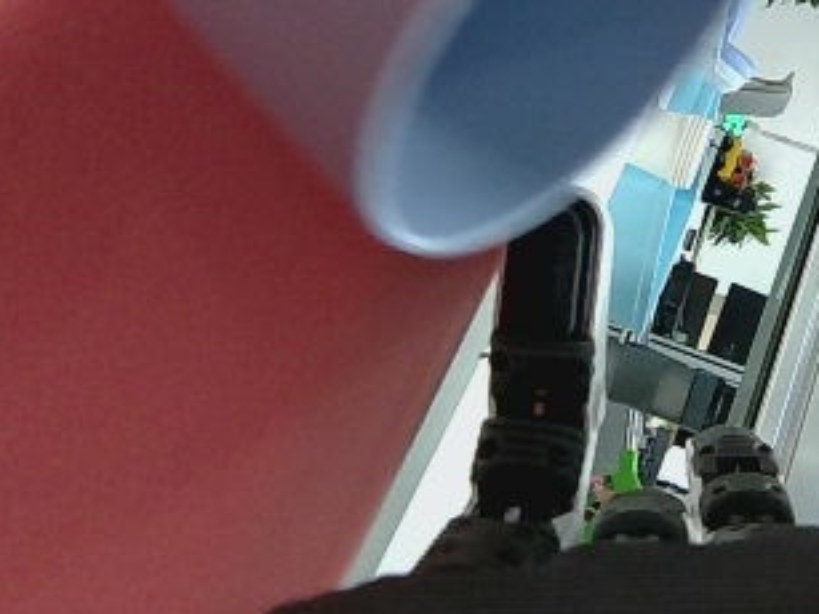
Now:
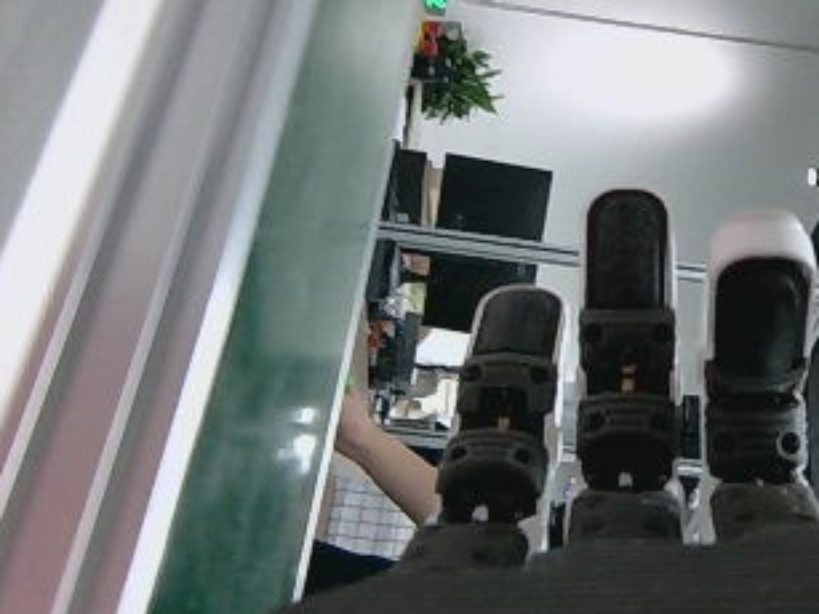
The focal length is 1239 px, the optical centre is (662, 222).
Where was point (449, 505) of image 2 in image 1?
on the gripper
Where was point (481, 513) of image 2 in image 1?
on the gripper
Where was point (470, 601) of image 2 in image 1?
on the gripper
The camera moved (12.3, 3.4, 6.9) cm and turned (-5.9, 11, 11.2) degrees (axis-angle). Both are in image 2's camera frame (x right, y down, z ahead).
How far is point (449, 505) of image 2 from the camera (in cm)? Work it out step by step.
Same point in image 1: it moves with the camera, so can't triangulate
Depth by eye ≈ 19.2 cm
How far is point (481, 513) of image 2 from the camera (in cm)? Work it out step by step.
Same point in image 1: it moves with the camera, so can't triangulate
Depth by eye ≈ 19.2 cm
